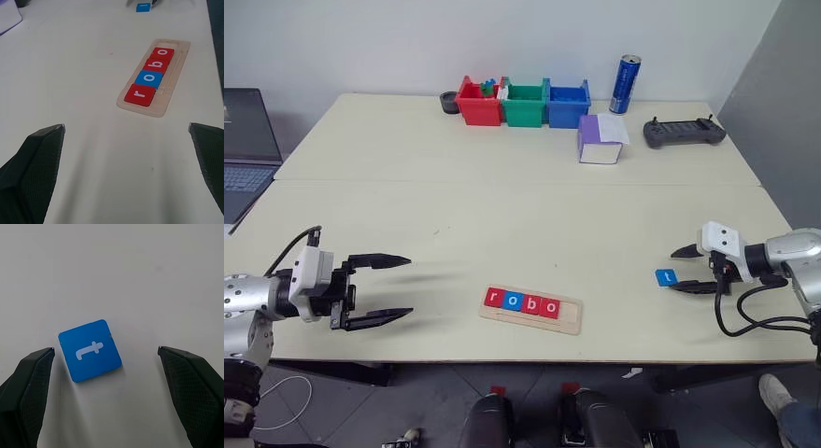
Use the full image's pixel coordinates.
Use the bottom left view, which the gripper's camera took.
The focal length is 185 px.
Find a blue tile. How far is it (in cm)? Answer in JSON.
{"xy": [89, 350], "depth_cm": 10.1}
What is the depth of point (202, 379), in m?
0.07
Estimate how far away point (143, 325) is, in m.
0.12
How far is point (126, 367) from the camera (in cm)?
11.0
